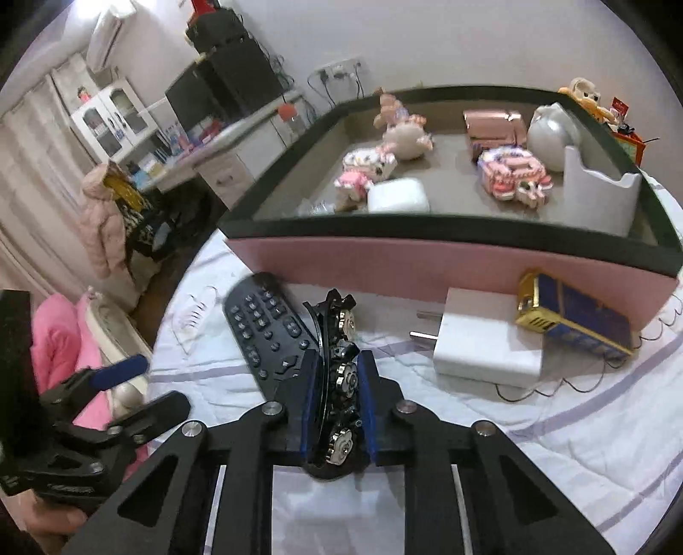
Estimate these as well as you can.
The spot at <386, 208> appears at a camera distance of 16.5 centimetres.
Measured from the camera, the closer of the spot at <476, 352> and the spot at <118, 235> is the spot at <476, 352>.
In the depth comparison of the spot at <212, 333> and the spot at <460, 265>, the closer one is the spot at <460, 265>.
